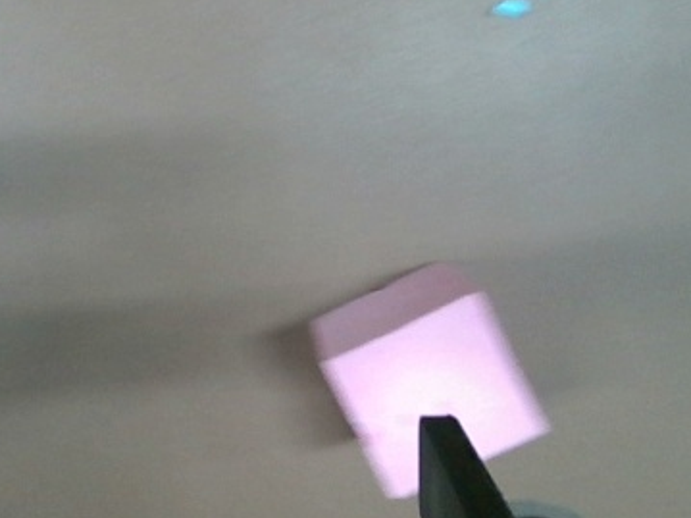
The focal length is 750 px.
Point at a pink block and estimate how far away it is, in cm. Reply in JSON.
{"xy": [414, 349], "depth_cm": 27.2}
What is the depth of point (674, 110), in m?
0.32
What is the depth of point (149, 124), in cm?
32.7
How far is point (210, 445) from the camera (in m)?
0.34
